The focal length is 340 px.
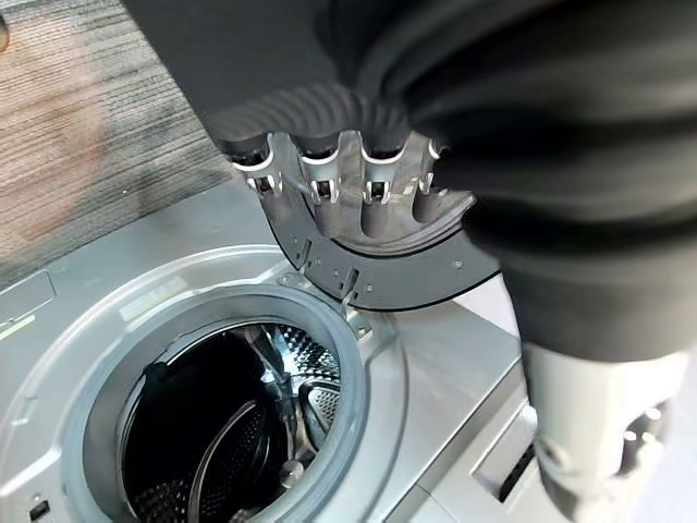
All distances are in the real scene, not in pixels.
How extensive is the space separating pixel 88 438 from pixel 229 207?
1.150ft

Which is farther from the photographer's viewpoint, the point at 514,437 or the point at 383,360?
the point at 383,360

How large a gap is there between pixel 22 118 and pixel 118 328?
11.15 inches

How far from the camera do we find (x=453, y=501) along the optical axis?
11.53 inches

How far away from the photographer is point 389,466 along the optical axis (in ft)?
1.023

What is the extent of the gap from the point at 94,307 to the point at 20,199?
0.181m

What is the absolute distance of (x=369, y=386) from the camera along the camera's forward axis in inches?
14.25

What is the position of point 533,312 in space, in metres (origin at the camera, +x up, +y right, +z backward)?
(-0.006, 0.032, -0.063)

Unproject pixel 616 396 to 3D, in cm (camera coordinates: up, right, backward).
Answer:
(-2.1, 4.7, -6.1)

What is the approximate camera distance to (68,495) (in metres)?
0.322

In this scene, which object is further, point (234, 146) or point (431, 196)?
point (431, 196)

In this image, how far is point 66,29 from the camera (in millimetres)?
400

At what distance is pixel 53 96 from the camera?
42.3 cm

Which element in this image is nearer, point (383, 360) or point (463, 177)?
point (463, 177)

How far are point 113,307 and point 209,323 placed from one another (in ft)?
0.390

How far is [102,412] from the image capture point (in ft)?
1.261

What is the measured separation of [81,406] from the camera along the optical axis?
0.375 m
